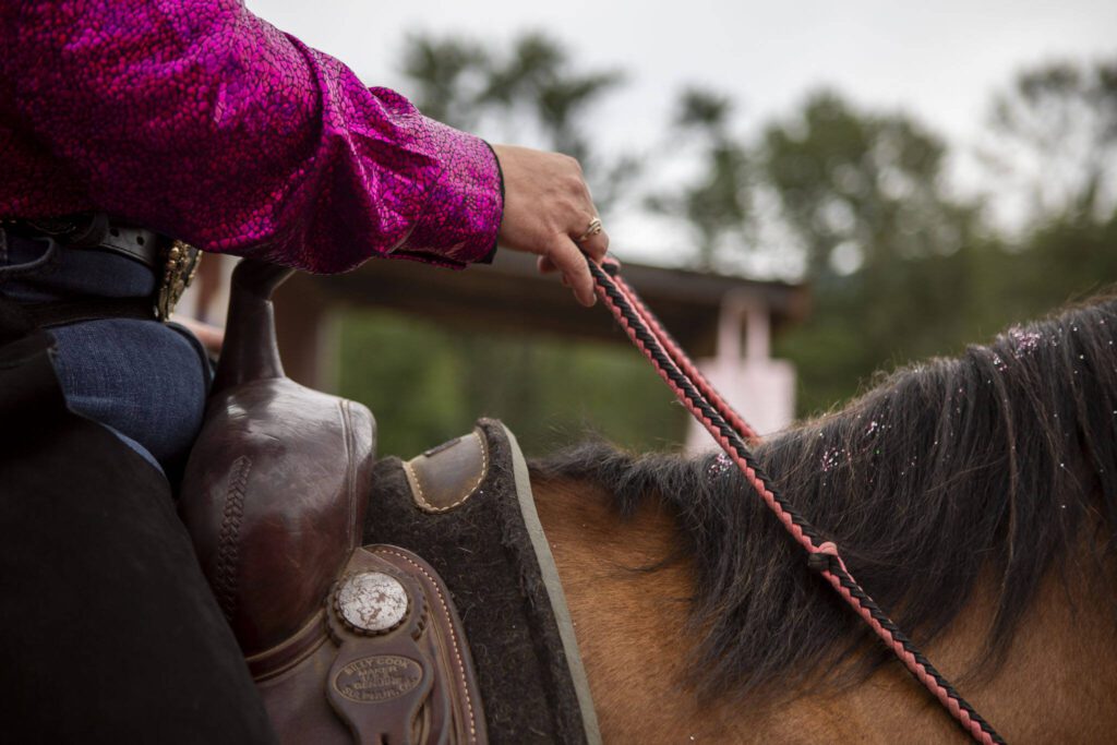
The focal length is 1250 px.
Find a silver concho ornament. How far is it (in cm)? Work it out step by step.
Position in the image: (372, 602)
Opposite edges: (335, 600), (408, 604)
Apparent span = sqrt((408 - 335)^2 + (604 - 600)^2) = 73 px
True span ≈ 4.5 cm
Distance = focal length * true span / apparent span = 1250 * 4.5 / 73 = 77.1 cm
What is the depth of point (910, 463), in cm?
85.5
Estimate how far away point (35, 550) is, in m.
0.678
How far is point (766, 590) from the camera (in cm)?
81.9
